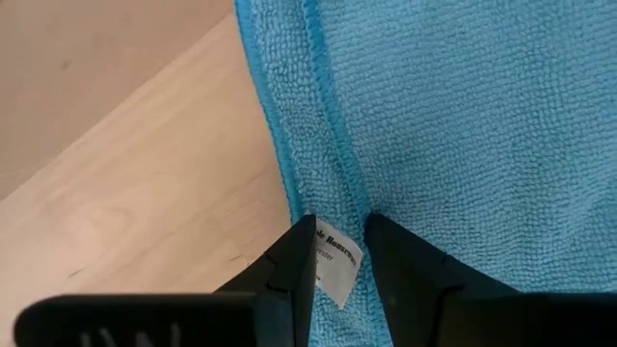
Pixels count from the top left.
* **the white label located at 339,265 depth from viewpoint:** 10.9 cm
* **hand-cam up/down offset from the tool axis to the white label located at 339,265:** 1.1 cm down
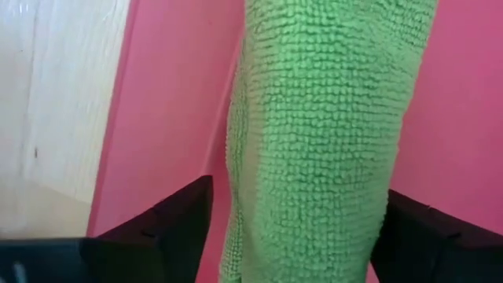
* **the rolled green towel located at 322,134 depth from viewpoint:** 6.2 cm
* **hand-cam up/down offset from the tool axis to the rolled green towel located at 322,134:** 3.6 cm up
